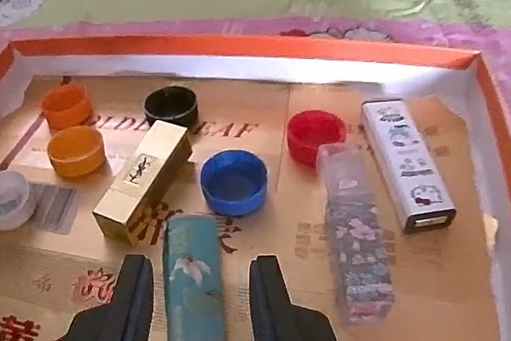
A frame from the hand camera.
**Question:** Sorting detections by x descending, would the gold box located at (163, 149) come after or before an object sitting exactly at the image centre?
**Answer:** after

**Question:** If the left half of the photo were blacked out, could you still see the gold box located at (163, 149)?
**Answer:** no

